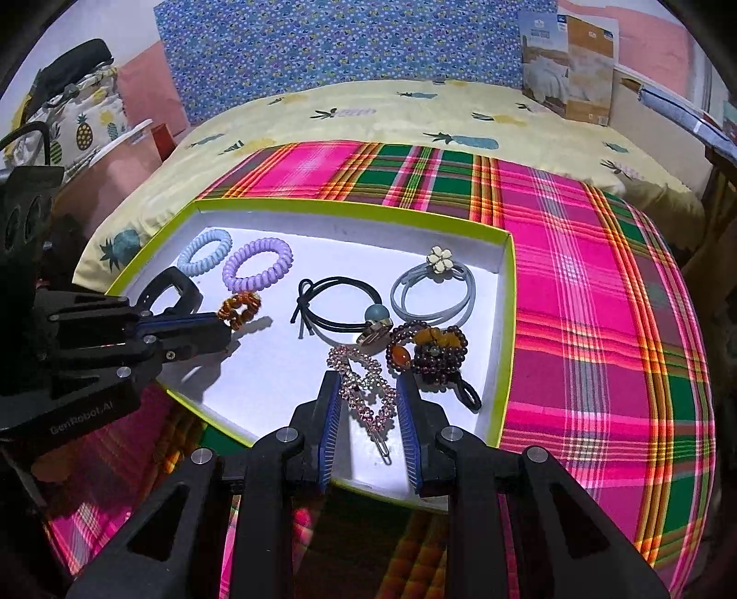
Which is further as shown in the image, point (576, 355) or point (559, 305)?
point (559, 305)

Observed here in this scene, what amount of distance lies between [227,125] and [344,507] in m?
1.23

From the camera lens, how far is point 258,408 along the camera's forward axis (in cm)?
13.4

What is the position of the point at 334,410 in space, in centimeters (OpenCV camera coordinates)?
(-1.2, 3.7, 9.9)

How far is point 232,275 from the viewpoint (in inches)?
7.48

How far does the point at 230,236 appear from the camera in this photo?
0.732 ft

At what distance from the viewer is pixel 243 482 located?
62mm

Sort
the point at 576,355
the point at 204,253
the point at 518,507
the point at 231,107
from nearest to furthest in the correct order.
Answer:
1. the point at 518,507
2. the point at 576,355
3. the point at 204,253
4. the point at 231,107

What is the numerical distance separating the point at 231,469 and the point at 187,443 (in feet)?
0.29

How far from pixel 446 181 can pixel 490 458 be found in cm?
25.6

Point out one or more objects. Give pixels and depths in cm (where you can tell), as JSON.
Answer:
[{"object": "plaid cloth", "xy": [590, 295], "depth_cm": 15.6}, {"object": "black hair tie", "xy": [341, 304]}, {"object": "grey flower tie", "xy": [433, 288]}, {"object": "pink rhinestone hair clip", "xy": [366, 387], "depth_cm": 12.8}, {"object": "dark bead bracelet", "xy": [431, 350]}]

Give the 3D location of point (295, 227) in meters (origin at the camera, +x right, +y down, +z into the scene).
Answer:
(-0.055, -0.064, 0.210)

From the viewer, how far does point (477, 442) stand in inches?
2.88

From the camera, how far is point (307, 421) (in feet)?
0.29

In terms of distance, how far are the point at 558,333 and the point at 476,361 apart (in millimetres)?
60

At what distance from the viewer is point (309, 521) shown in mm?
100

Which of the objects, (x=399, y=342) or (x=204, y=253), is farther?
(x=204, y=253)

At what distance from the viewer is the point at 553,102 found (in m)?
0.78
